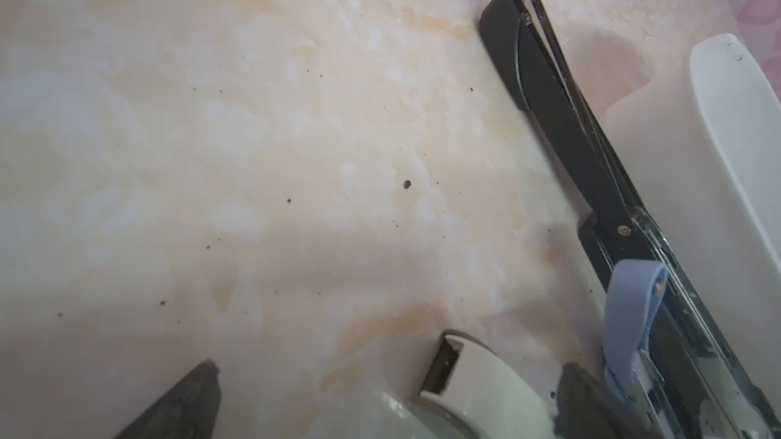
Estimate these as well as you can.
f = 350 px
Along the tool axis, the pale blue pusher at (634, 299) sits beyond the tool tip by 54mm.
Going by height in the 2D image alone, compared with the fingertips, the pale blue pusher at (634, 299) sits higher.
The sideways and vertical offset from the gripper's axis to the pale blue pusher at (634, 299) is 112mm right and 24mm down.
